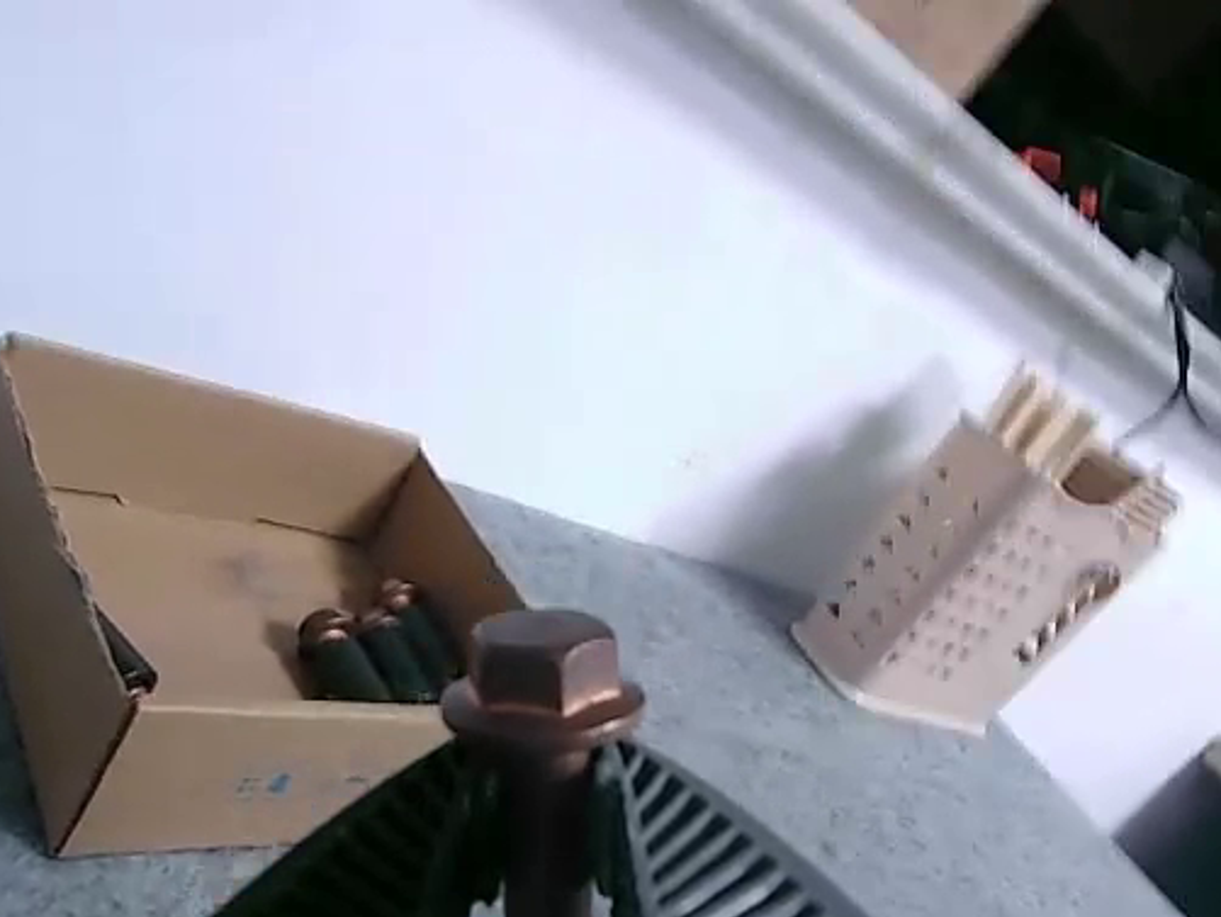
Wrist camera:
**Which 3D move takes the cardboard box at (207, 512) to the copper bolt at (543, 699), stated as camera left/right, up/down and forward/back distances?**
Right: 13.0 centimetres, down: 3.6 centimetres and back: 28.5 centimetres

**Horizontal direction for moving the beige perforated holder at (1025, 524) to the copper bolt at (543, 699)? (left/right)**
Left

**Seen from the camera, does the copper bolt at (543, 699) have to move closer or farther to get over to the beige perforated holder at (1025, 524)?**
Farther

